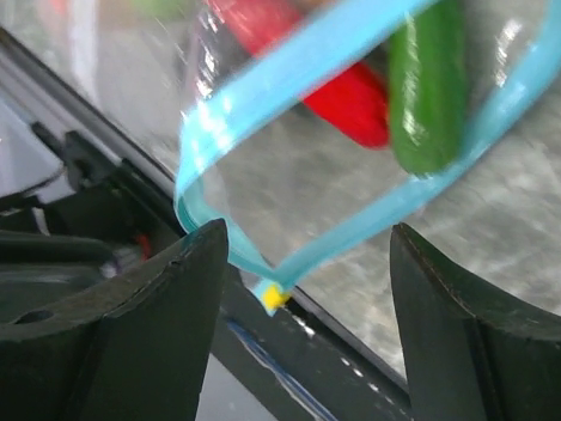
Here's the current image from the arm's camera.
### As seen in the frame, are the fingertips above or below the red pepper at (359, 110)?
below

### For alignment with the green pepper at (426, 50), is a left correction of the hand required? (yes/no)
no

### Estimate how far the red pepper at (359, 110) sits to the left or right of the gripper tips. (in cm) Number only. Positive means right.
2.1

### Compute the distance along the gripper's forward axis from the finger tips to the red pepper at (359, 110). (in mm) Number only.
72

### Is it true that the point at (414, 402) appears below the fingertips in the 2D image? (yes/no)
yes

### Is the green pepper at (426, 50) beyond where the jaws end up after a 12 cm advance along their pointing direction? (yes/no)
no

